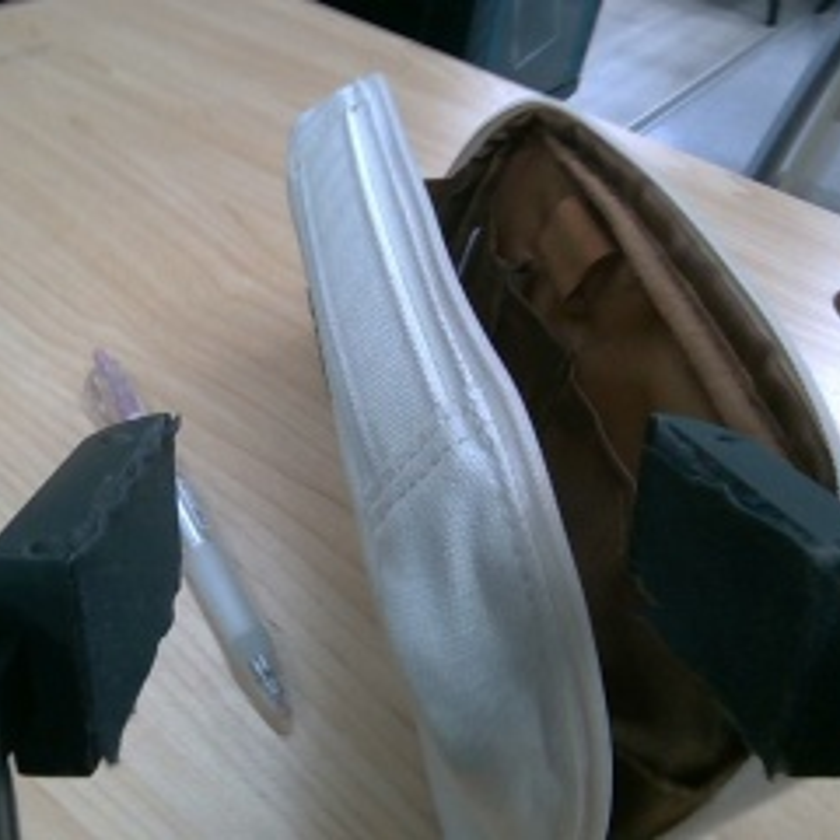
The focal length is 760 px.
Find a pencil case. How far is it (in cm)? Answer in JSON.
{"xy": [533, 309], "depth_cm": 22.6}
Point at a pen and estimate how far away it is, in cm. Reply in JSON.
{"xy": [215, 586], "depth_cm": 21.4}
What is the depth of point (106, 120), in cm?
40.9
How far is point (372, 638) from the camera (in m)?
0.21
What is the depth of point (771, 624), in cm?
7.2
